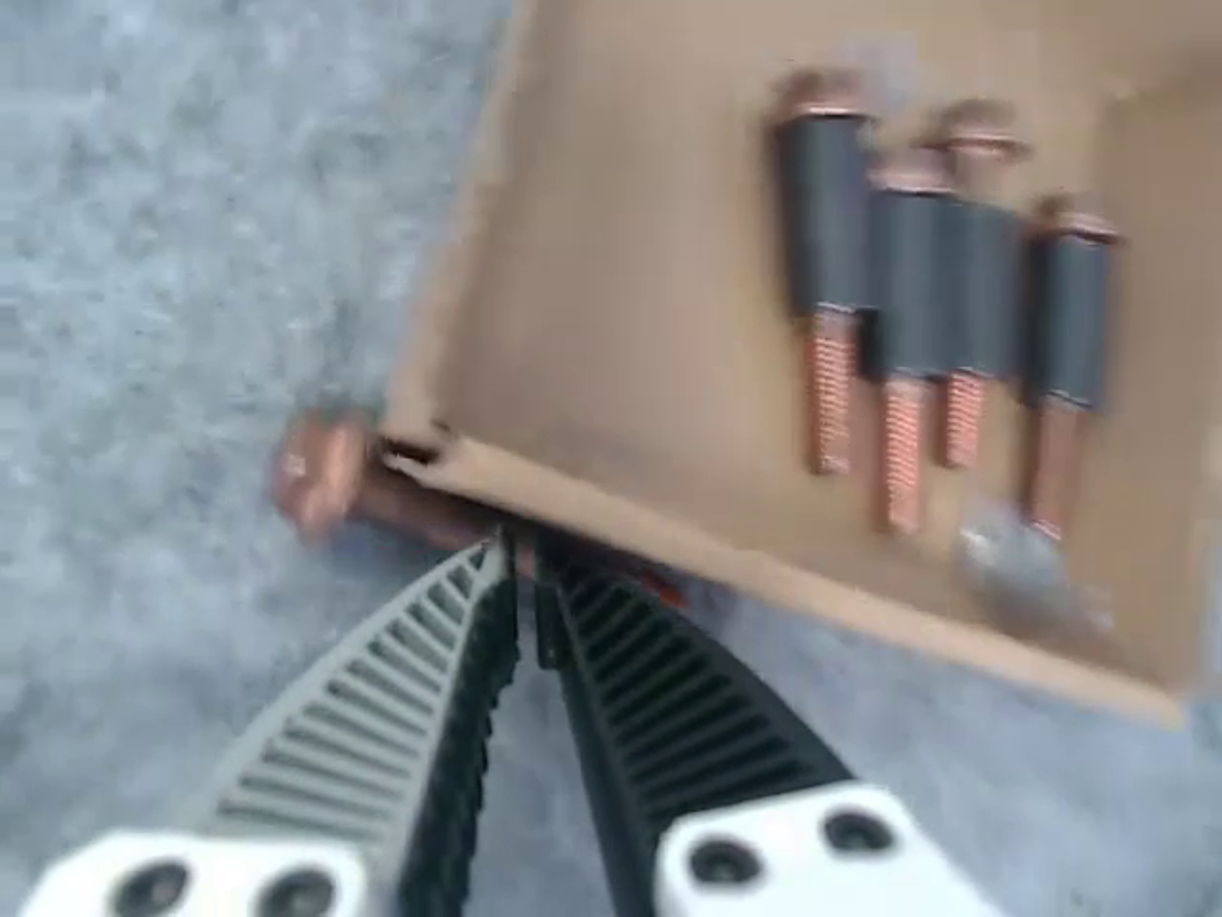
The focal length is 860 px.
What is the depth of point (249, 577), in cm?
12.8
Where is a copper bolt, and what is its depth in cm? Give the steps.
Position in the image: (833, 325)
Opposite edges: (824, 473), (831, 310)
Span in pixels = sqrt((831 - 824)^2 + (473 - 310)^2) = 163 px
Actual span: about 3.1 cm
Depth = focal length * actual span / span in pixels = 860 * 3.1 / 163 = 16.4 cm
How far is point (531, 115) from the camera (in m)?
0.151
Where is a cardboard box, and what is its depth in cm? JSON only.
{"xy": [596, 383], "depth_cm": 15.3}
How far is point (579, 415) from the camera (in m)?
0.151
